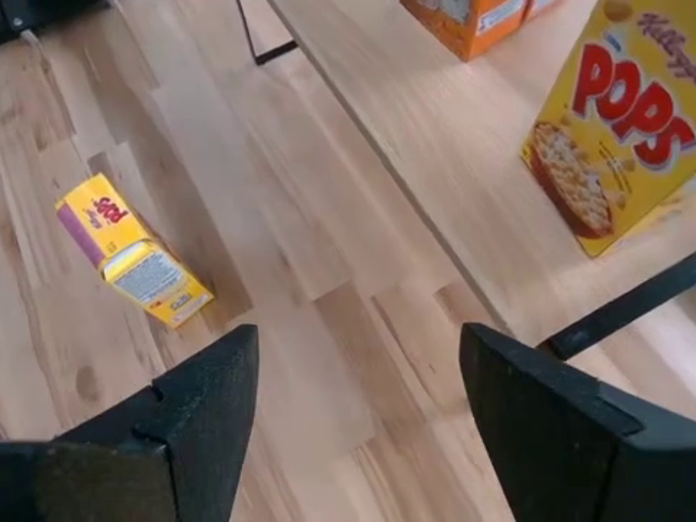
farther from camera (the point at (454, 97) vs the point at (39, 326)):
point at (39, 326)
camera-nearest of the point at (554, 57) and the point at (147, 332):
point at (554, 57)
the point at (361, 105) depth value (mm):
290
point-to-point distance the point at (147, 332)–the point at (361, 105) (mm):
261
